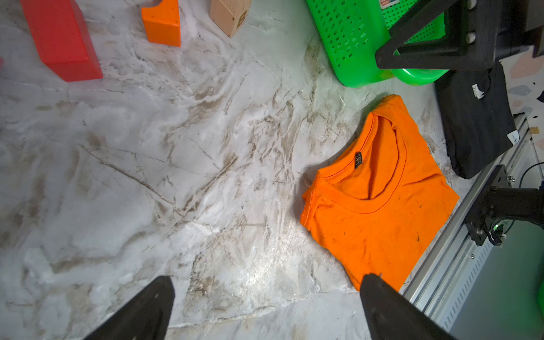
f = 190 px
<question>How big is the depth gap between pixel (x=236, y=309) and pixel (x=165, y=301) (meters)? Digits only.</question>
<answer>0.126</answer>
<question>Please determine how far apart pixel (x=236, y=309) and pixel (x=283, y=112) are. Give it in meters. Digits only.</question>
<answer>0.224</answer>
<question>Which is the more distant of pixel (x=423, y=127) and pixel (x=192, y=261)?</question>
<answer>pixel (x=423, y=127)</answer>
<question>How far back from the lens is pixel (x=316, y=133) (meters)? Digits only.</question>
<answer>0.262</answer>
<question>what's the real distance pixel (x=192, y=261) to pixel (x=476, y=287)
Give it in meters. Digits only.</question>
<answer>0.579</answer>
